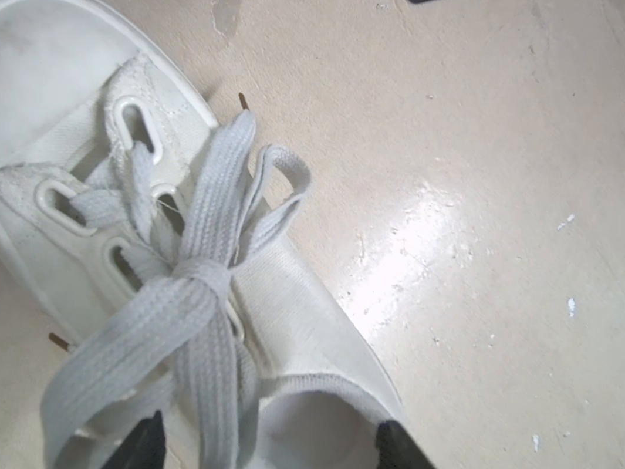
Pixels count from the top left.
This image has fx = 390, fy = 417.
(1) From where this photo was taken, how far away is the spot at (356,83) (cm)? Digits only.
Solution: 21.3
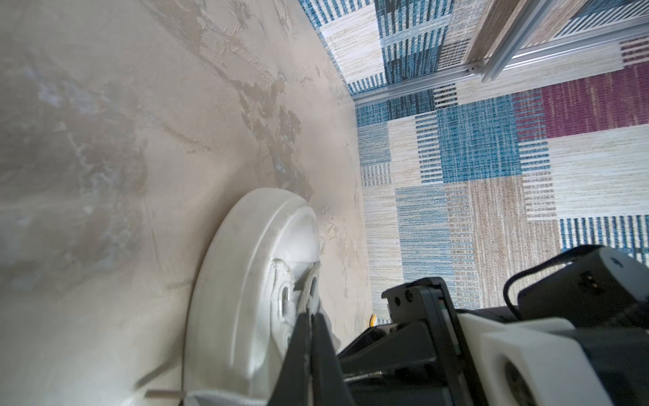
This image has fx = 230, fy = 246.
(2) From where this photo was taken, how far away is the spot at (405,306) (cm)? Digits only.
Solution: 16.6
